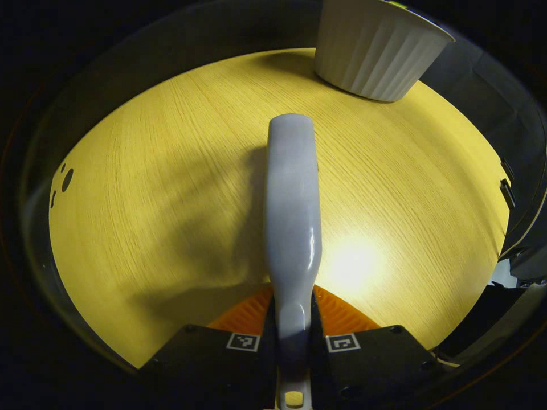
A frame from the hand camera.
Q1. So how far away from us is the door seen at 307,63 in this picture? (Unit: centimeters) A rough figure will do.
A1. can't see any door

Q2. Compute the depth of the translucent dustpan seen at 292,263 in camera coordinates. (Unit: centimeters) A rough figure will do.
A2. translucent dustpan not visible

